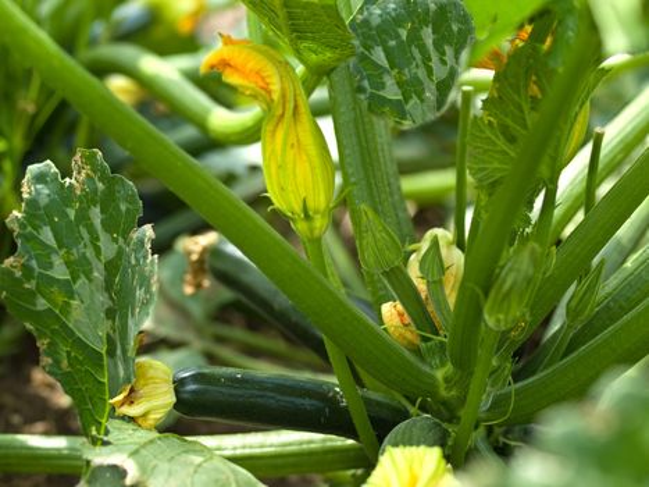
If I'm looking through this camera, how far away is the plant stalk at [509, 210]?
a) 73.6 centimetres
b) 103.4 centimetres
b
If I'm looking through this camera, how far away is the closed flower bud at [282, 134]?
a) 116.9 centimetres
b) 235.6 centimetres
a
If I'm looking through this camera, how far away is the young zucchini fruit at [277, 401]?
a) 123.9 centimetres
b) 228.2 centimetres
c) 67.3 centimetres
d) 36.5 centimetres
a
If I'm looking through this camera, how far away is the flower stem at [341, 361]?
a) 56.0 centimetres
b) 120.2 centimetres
b
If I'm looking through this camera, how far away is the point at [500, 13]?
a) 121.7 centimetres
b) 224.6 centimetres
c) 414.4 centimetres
a
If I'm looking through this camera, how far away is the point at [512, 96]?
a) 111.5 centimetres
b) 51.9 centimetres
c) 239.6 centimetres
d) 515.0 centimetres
a
